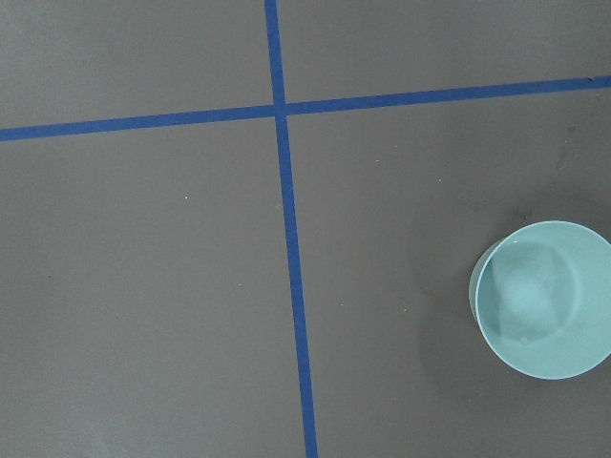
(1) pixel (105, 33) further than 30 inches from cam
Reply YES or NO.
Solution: NO
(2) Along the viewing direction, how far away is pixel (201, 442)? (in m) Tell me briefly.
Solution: From the lens, pixel (201, 442) is about 0.38 meters away.
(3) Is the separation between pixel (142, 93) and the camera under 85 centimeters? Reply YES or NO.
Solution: YES
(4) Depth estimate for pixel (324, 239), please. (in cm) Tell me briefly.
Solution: Pixel (324, 239) has a depth from the camera of 38 centimeters.
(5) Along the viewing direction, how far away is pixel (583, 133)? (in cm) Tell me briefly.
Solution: Pixel (583, 133) appears at a camera distance of 38 centimeters.
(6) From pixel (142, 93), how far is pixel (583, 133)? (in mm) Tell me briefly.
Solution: The vector from pixel (142, 93) to pixel (583, 133) has a length of 380 millimeters.
